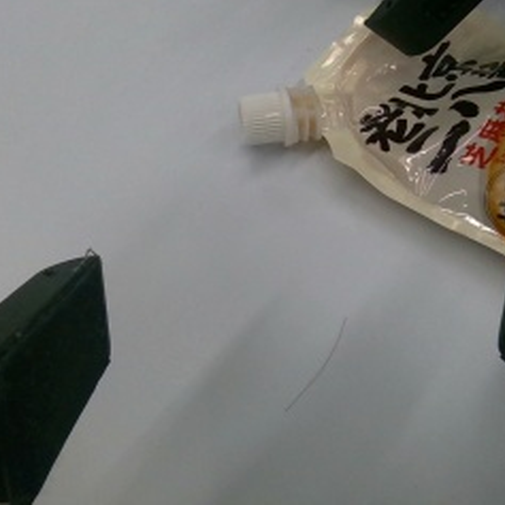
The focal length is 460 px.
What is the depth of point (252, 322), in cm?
13.9
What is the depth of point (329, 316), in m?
0.136
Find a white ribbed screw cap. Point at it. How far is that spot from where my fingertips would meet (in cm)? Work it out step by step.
Where the fingertips would meet: at (295, 280), depth: about 11.4 cm
White ribbed screw cap: at (267, 111), depth: about 15.8 cm
Ahead = object depth - fingertip depth = 15.8 - 11.4 = 4.4 cm
Right of the fingertips: about -0.6 cm
Down from the fingertips: about -5.5 cm
Total distance = sqrt(ahead^2 + right^2 + down^2) = sqrt(4.4^2 + (-0.6)^2 + (-5.5)^2) = 7.1 cm
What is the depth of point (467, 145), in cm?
14.0
